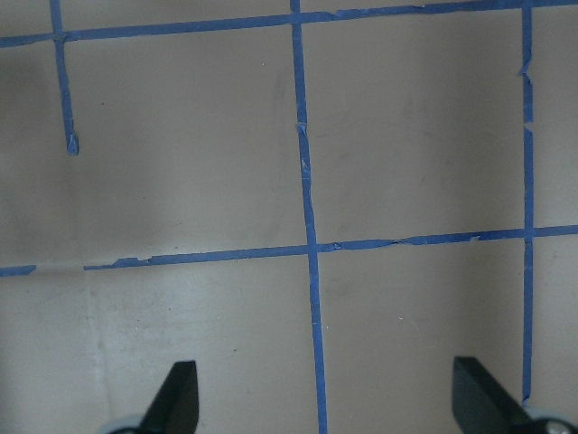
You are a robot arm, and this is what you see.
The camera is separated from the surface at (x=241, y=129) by 44.0 centimetres.
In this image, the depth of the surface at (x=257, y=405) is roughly 48.1 centimetres.
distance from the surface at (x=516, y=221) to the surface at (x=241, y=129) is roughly 31.4 centimetres
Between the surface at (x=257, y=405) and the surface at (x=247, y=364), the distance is 5.1 centimetres.
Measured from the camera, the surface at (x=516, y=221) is 45.7 centimetres away.
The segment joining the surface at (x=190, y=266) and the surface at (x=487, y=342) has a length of 34.6 centimetres.
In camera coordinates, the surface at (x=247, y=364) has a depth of 47.4 centimetres.
